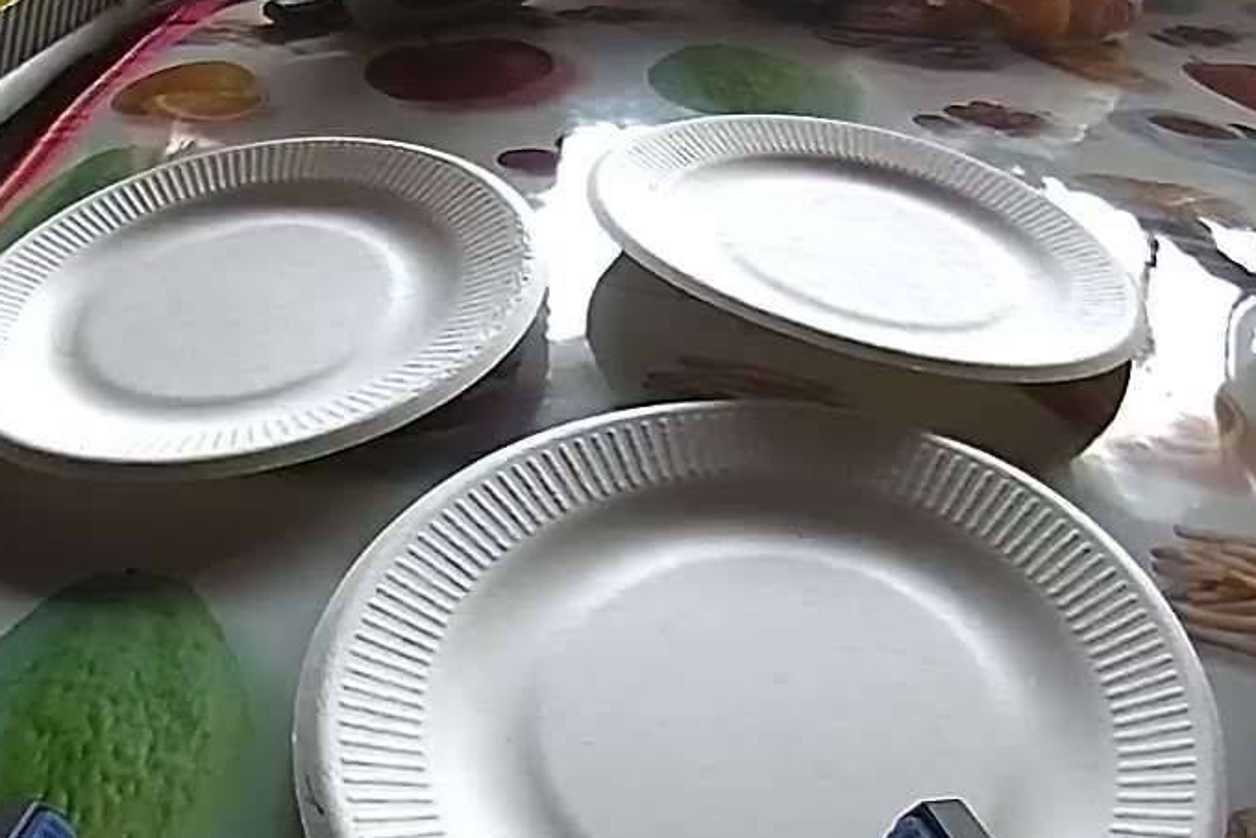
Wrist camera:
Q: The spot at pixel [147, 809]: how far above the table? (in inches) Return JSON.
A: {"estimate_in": 0.0}
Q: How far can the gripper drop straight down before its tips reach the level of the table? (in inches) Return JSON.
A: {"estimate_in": 2.4}
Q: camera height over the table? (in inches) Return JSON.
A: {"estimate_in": 6.8}
